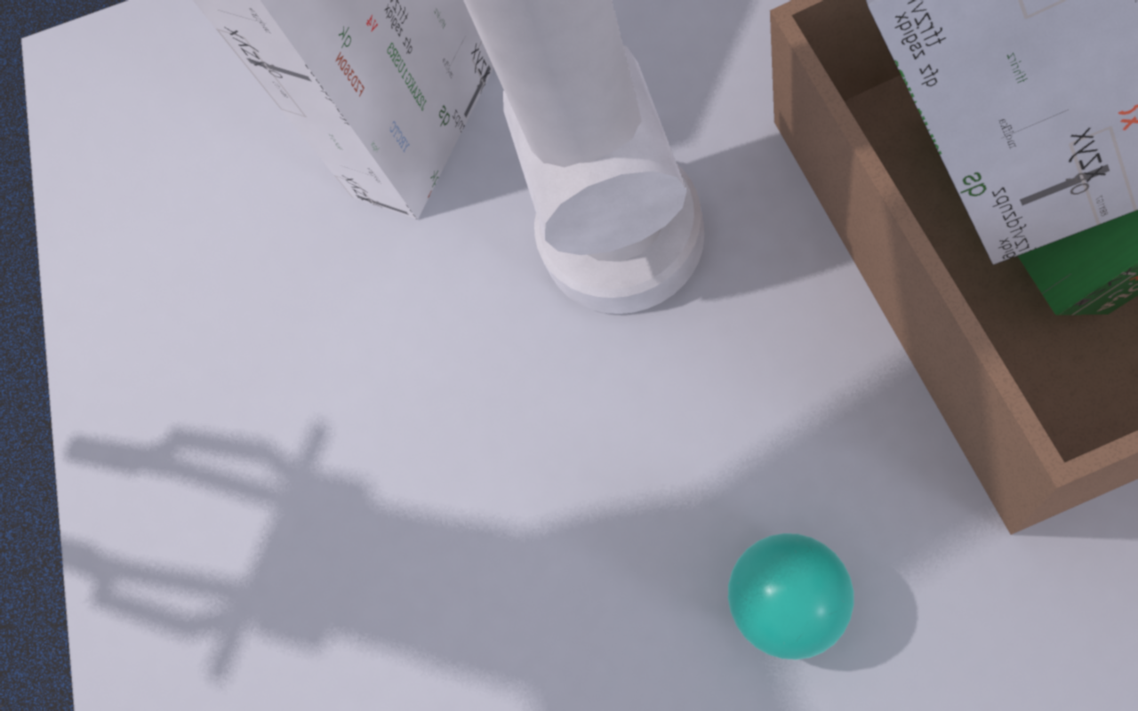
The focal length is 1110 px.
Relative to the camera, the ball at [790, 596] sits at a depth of 56.5 centimeters.
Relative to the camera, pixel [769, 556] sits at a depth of 58.0 centimeters.
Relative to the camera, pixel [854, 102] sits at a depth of 72.2 centimeters.
